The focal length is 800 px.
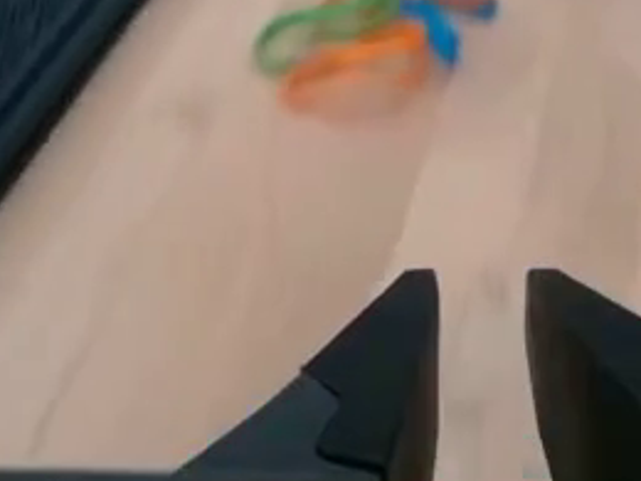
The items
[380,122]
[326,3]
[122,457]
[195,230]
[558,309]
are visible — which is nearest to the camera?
[558,309]

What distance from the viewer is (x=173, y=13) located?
0.400 metres

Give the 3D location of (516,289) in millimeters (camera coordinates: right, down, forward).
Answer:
(76, 19, 303)

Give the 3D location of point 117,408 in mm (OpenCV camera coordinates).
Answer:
(-68, 56, 286)

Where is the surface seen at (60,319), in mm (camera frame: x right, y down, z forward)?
(-94, 28, 307)

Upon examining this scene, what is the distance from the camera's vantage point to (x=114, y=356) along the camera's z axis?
297mm

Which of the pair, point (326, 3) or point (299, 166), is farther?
point (326, 3)

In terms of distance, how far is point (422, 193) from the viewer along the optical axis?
0.331 metres

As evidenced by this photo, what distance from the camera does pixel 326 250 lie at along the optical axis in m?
0.318

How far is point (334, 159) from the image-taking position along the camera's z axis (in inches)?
13.53

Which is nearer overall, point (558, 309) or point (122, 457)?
point (558, 309)

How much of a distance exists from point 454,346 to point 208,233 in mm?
107

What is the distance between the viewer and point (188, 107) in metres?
0.364

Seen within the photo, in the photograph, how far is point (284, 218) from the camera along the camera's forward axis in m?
0.327

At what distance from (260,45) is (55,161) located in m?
0.106

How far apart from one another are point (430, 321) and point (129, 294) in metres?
0.240

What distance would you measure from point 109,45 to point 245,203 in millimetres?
115

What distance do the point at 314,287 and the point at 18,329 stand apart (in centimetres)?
10.7

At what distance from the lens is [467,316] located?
0.298 metres

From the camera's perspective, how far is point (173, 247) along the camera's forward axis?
32.2 cm

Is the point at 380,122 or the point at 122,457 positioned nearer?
the point at 122,457

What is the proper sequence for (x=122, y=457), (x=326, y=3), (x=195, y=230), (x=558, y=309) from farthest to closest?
(x=326, y=3)
(x=195, y=230)
(x=122, y=457)
(x=558, y=309)
